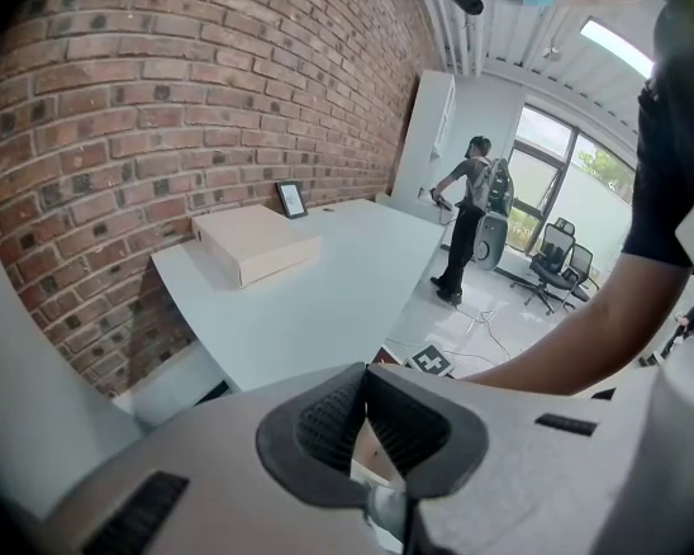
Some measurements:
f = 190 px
Prompt: Range to point (416,132)? I need it in meters. Digits only.
Response: 1.316

Prompt: Range to the white tabletop near (319,307)? I need it in meters. Digits only.
Response: 0.379

Prompt: Range to point (204,308)? I need it in meters. Digits only.
Response: 0.315

Prompt: Range to point (265,128)? I need it in meters. Digits only.
Response: 0.525

Prompt: Range to point (362,108)? I need it in meters. Digits only.
Response: 0.861

Prompt: Range to point (360,212)? I need it in meters. Digits only.
Response: 0.992

